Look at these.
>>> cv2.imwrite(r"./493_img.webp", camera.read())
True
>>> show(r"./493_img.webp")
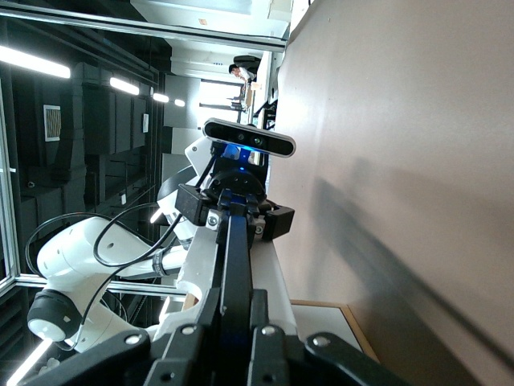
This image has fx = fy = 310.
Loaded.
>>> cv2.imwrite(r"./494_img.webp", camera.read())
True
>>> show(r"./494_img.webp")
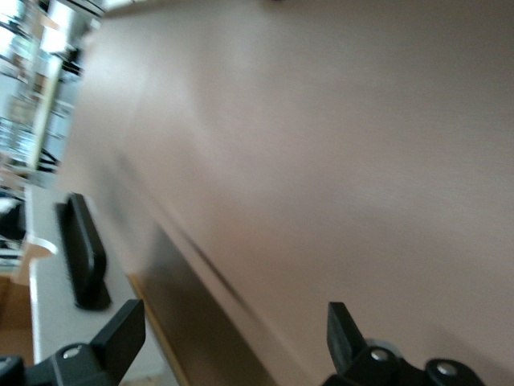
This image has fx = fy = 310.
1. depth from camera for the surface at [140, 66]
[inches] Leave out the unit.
28.2
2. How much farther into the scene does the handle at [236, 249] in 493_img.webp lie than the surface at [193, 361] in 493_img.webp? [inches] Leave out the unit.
3.6
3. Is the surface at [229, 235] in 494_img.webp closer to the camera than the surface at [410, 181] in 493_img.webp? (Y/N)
N
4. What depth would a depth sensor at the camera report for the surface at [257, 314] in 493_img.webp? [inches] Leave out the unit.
5.2
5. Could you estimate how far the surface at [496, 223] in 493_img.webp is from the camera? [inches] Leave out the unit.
7.4
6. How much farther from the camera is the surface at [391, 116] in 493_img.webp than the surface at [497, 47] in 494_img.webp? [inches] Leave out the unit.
5.2
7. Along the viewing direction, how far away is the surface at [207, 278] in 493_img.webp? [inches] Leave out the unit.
8.5
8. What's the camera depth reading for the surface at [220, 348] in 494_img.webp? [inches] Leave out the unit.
13.7
